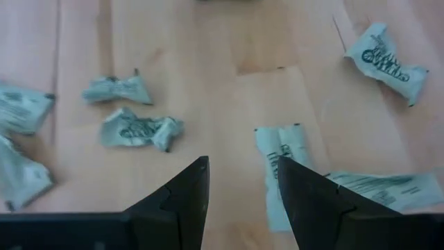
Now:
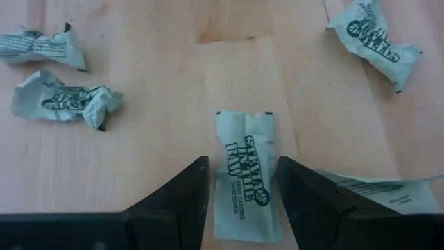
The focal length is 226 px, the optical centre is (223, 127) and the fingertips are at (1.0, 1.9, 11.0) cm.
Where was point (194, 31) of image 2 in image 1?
[234, 65]
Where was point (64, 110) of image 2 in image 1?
[137, 137]
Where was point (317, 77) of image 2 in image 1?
[339, 96]
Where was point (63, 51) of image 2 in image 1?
[134, 90]
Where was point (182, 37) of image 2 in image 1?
[225, 71]
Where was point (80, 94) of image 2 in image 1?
[148, 124]
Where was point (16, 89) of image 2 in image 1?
[104, 124]
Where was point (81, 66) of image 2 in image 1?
[147, 101]
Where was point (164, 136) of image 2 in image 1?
[217, 152]
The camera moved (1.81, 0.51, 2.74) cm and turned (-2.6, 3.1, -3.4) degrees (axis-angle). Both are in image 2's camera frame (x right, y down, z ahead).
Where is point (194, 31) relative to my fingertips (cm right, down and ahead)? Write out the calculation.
Match in image 1: (234, 65)
Lens distortion: small
Without the rotation = (234, 65) rotated by (2.6, -3.1, 3.4) degrees = (226, 54)
Disparity in x = 226 - 194 = 32 px
Pixels from centre = 226 - 223 = 3 px
Depth = (focal length * move right - pixels from centre * move ahead) / disparity = (226 * 1.81 - 3 * 2.74) / 32 = (409.06 - 8.22) / 32 = 400.84 / 32 = 12.5 cm
Right of the camera = (x - centre x) * depth / focal length = (194 - 223) * 12.5 / 226 = -1.6 cm
Down from the camera = (y - centre y) * depth / focal length = (31 - 127) * 12.5 / 226 = -5.3 cm
From the fingertips = (right, down, depth) - fingertips = (-1.6, -5.3, 12.5) - (1.0, 1.9, 11.0) = (-2.6, -7.2, 1.5) cm
Is that point where the fingertips would close? no
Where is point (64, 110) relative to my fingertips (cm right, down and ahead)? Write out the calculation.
Match in image 1: (137, 137)
Lens distortion: small
Without the rotation = (137, 137) rotated by (2.6, -3.1, 3.4) degrees = (123, 121)
Disparity in x = 123 - 64 = 59 px
Pixels from centre = 123 - 223 = -100 px
Depth = (focal length * move right - pixels from centre * move ahead) / disparity = (226 * 1.81 - (-100) * 2.74) / 59 = (409.06 - (-274)) / 59 = 683.06 / 59 = 11.6 cm
Right of the camera = (x - centre x) * depth / focal length = (64 - 223) * 11.6 / 226 = -8.2 cm
Down from the camera = (y - centre y) * depth / focal length = (110 - 127) * 11.6 / 226 = -0.9 cm
From the fingertips = (right, down, depth) - fingertips = (-8.2, -0.9, 11.6) - (1.0, 1.9, 11.0) = (-9.2, -2.8, 0.6) cm
Is that point where the fingertips would close? no
